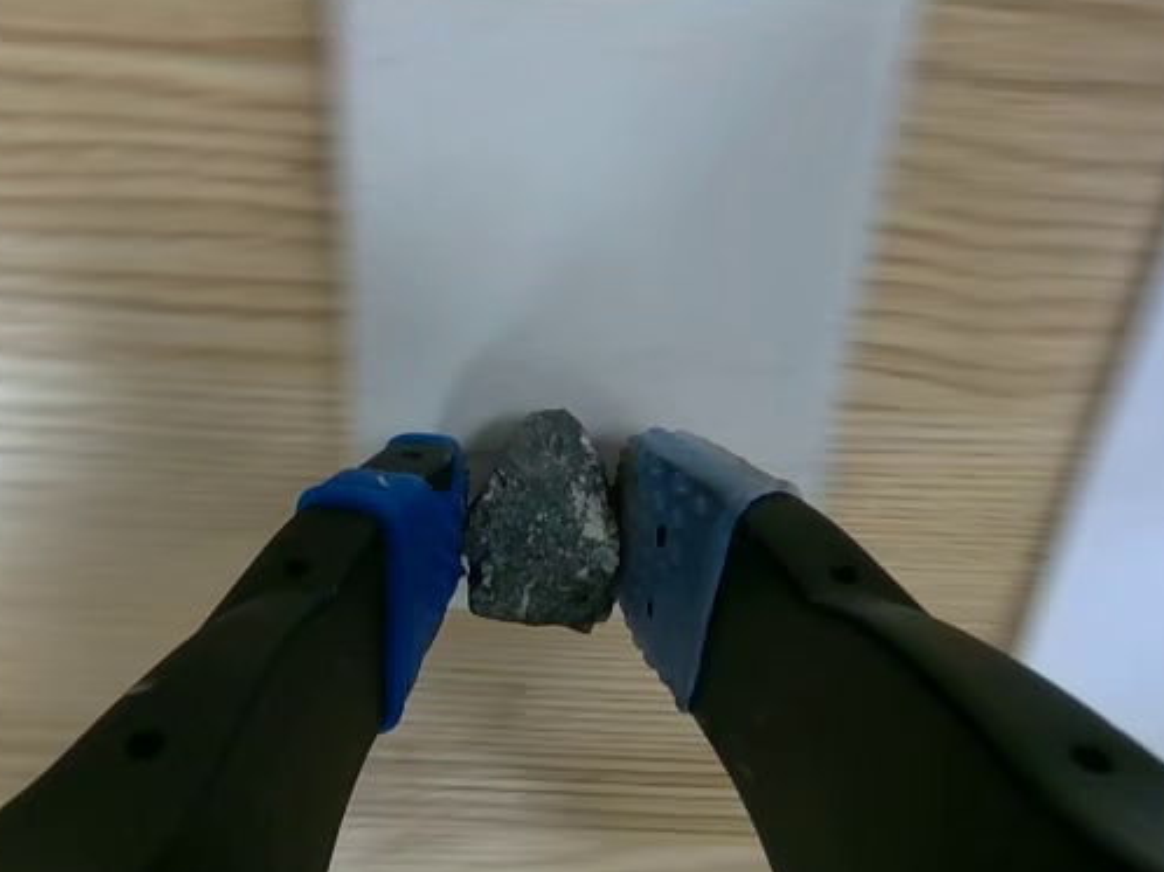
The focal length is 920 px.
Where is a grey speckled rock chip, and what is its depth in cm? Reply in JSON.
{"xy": [543, 520], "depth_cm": 12.7}
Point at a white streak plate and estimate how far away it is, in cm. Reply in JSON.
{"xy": [639, 174], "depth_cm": 10.2}
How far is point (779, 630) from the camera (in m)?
0.098
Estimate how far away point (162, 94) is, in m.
0.111
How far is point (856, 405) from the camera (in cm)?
12.6
